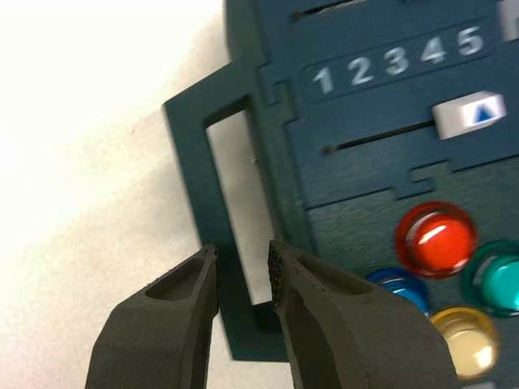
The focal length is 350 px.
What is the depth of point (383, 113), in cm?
14.5
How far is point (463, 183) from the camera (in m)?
0.146
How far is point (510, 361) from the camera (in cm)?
15.3
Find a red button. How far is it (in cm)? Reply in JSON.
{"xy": [435, 231], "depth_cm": 14.0}
